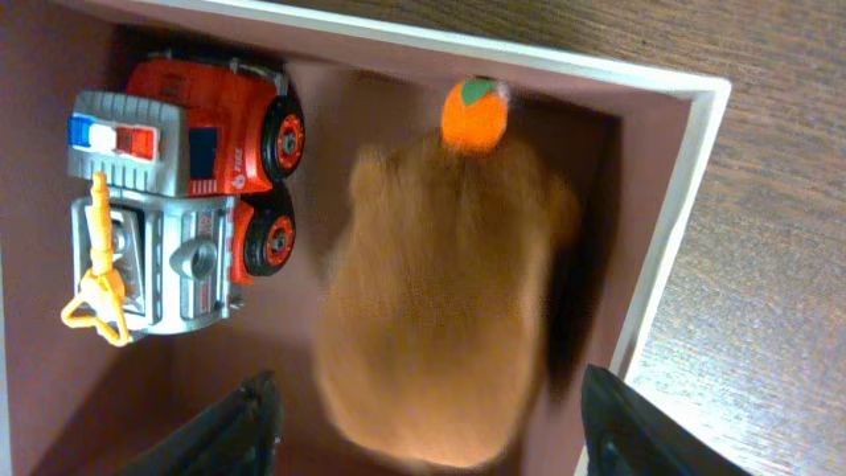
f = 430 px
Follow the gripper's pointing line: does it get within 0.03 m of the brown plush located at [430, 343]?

yes

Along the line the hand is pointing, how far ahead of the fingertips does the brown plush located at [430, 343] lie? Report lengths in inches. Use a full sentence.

The remaining forward travel before the fingers are even with the brown plush located at [430, 343] is 1.4 in.

